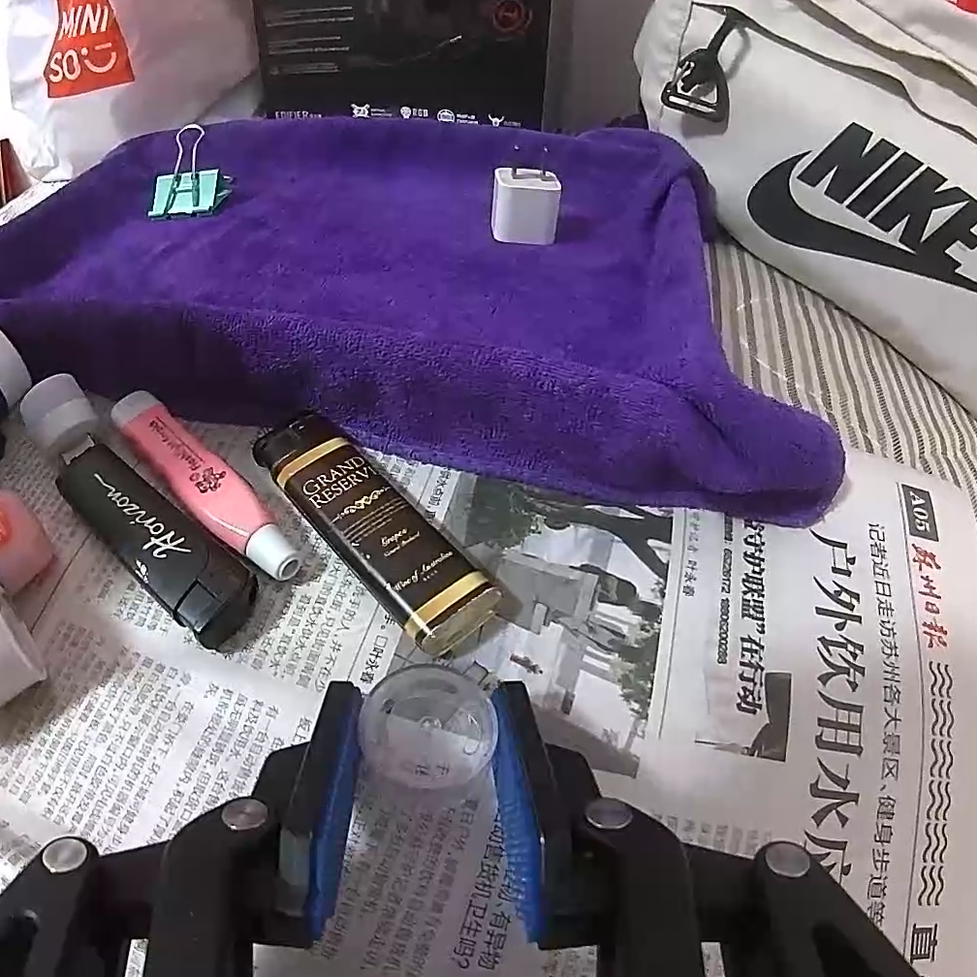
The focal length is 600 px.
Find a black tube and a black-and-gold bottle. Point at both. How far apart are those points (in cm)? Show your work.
Black tube: at (162, 541), depth ≈ 14.0 cm
Black-and-gold bottle: at (385, 546), depth ≈ 14.1 cm
Difference across the image ≈ 5.7 cm
Depth difference = 14.1 - 14.0 = 0.1 cm
Total distance = √(difference across the image² + depth difference²) = √(5.7² + 0.1²) = 5.7 cm
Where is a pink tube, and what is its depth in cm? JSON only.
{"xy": [201, 483], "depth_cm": 15.1}
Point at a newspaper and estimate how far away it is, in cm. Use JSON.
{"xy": [802, 716], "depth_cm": 12.0}
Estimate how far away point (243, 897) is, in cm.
6.3
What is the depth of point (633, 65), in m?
0.307
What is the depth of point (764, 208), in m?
0.216
